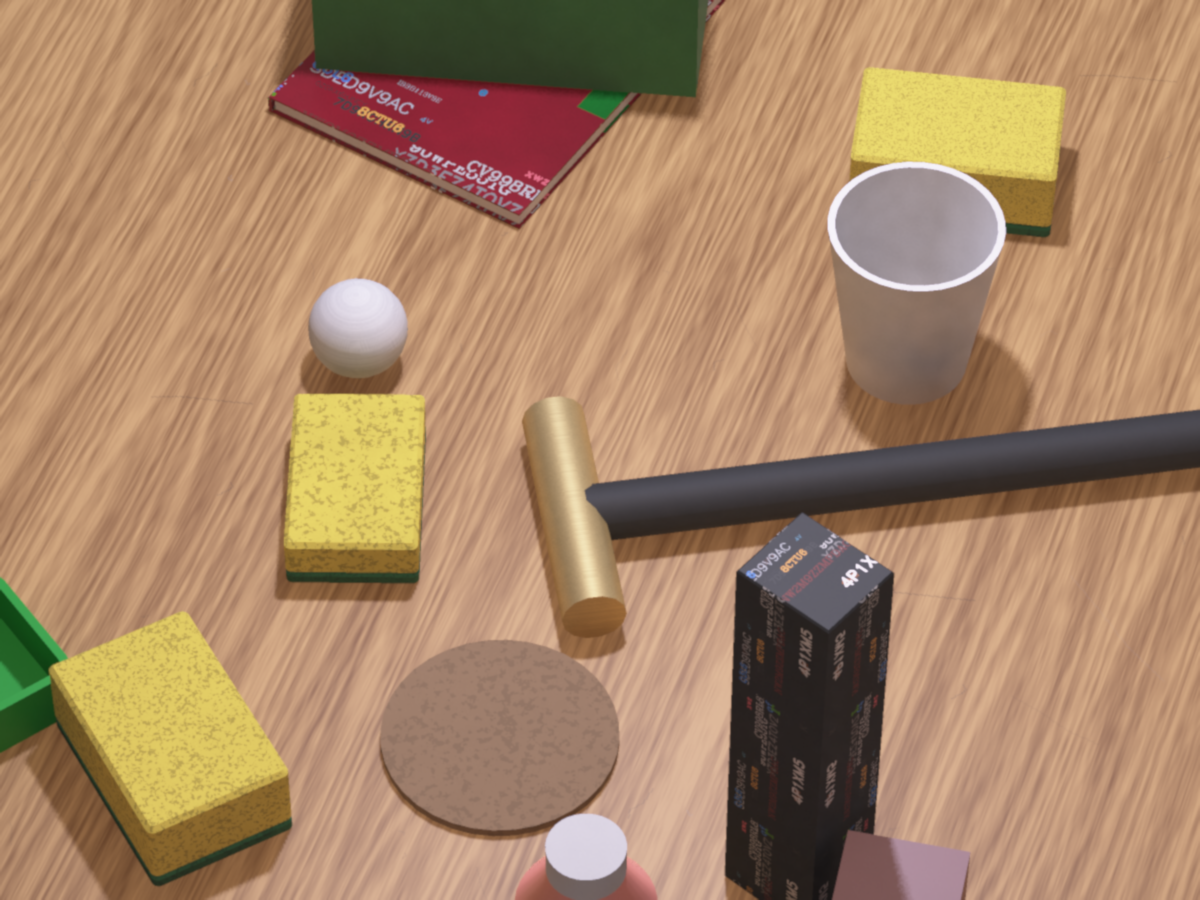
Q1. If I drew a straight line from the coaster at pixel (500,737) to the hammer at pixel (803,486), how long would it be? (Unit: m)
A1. 0.17 metres

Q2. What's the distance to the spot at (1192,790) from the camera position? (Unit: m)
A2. 1.88 metres

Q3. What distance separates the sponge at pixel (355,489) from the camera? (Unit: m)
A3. 1.95 metres

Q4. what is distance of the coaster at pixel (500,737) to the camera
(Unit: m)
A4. 1.89 metres

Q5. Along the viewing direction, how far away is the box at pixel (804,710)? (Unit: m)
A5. 1.73 metres

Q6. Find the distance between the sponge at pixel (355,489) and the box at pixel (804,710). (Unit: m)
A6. 0.29 metres

